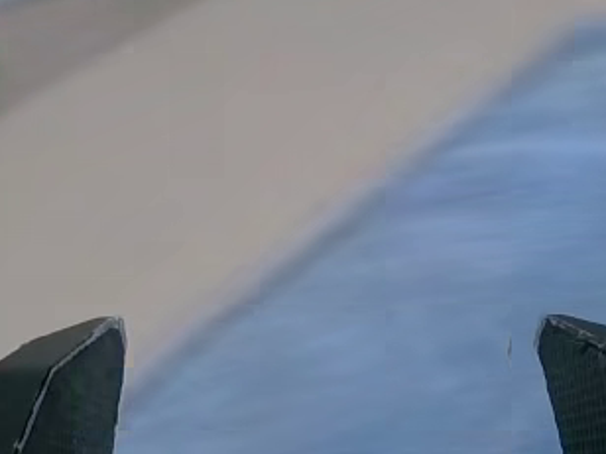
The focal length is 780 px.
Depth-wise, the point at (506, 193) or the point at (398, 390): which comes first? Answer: the point at (398, 390)
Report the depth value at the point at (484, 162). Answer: I'd say 30.0 cm.
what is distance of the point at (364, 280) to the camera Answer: Roughly 25.1 cm.
